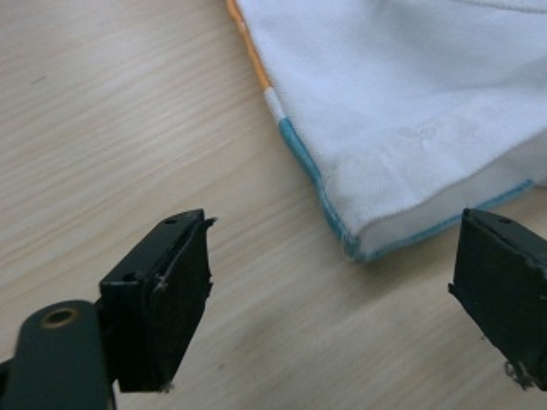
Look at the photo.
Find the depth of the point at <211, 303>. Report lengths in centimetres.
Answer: 12.9
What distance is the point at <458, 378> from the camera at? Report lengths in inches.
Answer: 4.0
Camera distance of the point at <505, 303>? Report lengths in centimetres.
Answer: 7.4
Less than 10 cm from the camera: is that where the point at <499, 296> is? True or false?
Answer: True
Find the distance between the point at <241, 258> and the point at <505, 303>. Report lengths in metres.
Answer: 0.087
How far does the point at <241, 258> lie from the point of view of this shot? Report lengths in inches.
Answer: 5.4
